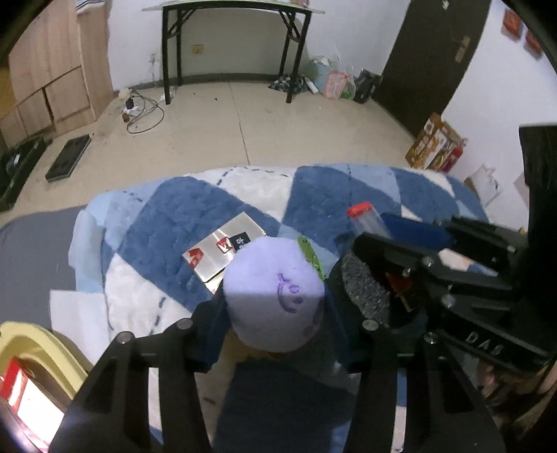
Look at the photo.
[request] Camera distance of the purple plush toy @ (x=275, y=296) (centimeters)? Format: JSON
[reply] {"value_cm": 10.3}
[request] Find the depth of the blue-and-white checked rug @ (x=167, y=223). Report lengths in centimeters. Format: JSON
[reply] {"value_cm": 16.5}
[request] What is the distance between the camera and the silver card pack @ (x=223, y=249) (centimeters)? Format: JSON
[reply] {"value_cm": 14.8}
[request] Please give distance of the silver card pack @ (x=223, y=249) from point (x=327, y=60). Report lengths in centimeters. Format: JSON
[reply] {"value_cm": 203.8}
